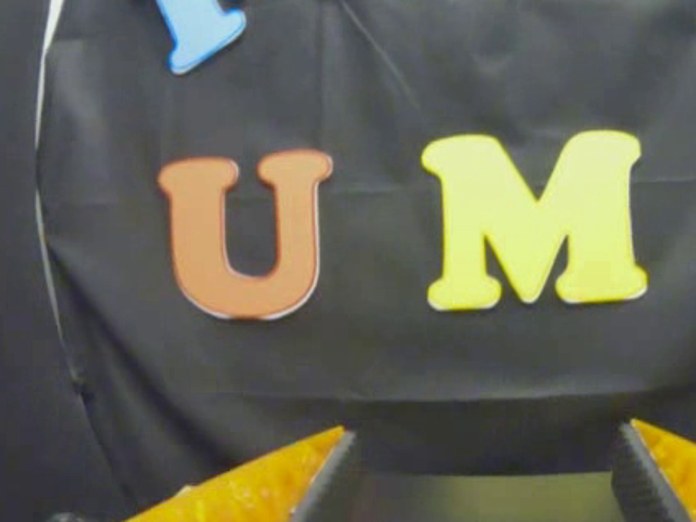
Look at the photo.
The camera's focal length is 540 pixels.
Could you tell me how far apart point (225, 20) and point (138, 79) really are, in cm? 21.0
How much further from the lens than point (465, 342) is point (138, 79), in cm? 14.5
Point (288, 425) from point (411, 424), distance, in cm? 20.5
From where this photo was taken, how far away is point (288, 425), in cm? 85.1
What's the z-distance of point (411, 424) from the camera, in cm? 80.4
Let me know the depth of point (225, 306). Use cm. 87.8
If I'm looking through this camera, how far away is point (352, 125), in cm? 83.5
